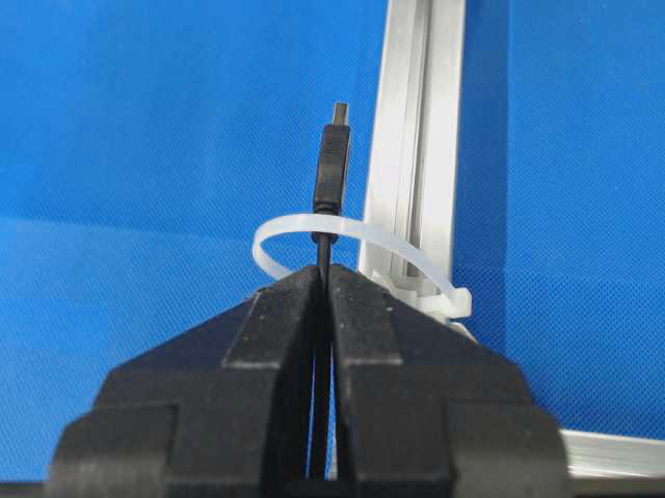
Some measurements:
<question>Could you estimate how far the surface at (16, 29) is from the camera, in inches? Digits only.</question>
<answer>11.7</answer>
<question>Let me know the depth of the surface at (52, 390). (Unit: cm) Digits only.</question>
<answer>22.3</answer>
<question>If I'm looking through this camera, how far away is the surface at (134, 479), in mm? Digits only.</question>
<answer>63</answer>
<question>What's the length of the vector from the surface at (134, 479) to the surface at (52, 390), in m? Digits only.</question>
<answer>0.178</answer>
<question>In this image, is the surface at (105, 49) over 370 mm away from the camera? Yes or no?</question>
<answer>No.</answer>
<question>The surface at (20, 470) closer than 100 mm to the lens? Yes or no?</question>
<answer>No.</answer>
